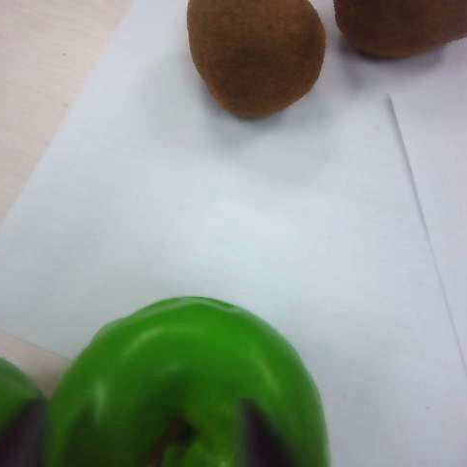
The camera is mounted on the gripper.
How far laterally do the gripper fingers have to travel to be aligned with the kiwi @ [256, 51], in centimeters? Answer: My estimate is 3.7cm to the right.
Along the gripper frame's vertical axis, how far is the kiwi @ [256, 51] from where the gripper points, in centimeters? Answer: Shift 5.0cm up.
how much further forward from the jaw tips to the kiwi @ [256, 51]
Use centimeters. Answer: The kiwi @ [256, 51] is 13.5cm ahead.
